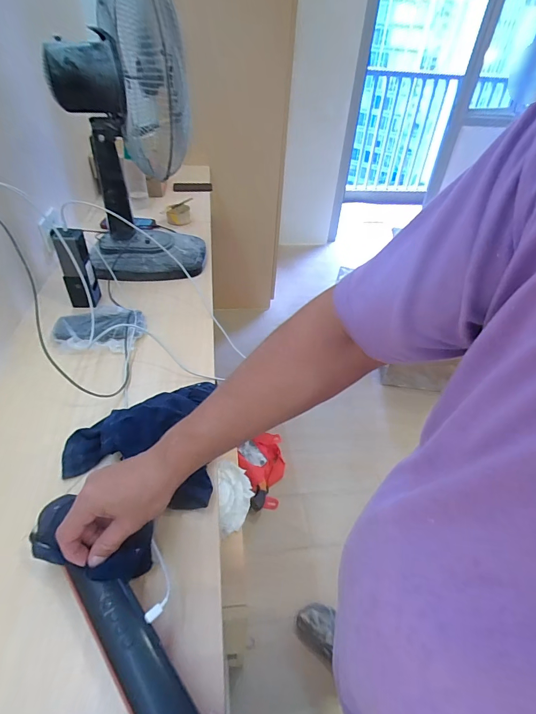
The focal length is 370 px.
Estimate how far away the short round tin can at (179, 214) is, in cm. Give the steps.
Endpoints: (166, 214), (190, 214)
True size: about 8.2 cm
Apparent size = 190 - 166 = 24 px
Distance = focal length * true size / apparent size = 370 * 8.2 / 24 = 126.4 cm
